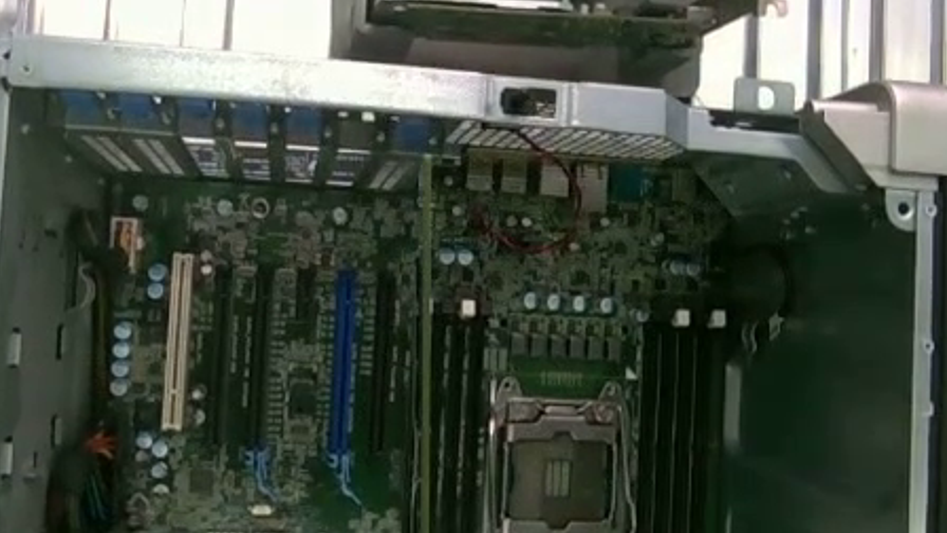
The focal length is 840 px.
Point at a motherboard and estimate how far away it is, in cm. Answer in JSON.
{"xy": [358, 377], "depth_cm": 42.2}
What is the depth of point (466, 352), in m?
0.427
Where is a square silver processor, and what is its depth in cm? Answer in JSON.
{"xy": [561, 500], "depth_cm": 42.8}
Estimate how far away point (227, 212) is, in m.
0.418
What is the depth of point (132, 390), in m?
0.406
